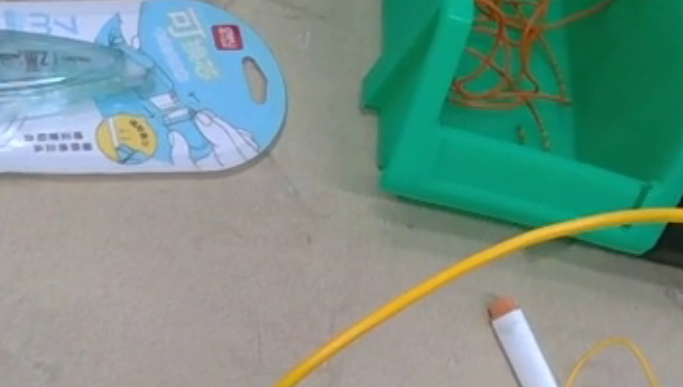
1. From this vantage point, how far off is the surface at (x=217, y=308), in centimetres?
The camera is 29.1 centimetres from the surface at (x=217, y=308).
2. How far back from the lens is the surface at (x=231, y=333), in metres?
It's 0.289 metres away.
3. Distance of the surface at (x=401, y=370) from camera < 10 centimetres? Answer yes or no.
No.
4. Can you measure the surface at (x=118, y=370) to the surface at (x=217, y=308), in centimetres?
They're about 4.2 centimetres apart.
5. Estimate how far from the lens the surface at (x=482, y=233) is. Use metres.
About 0.354 metres from the camera.
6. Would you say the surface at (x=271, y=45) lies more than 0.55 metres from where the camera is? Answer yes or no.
No.
